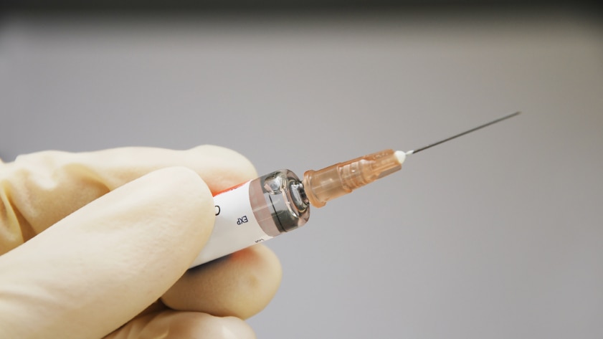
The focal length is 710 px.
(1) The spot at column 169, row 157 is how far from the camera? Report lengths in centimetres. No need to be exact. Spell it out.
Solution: seventeen centimetres
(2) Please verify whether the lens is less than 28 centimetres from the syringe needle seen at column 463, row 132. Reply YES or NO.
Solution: YES
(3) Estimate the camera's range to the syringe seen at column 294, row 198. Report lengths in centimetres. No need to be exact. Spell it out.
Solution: fifteen centimetres
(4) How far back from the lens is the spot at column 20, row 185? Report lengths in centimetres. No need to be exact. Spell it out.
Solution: seventeen centimetres
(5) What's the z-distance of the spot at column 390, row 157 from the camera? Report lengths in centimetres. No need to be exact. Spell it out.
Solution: fourteen centimetres
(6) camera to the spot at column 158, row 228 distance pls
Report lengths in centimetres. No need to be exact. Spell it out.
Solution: fourteen centimetres
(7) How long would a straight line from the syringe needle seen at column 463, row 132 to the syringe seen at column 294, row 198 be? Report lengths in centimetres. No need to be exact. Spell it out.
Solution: four centimetres
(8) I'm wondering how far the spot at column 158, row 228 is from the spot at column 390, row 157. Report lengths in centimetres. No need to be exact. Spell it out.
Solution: five centimetres
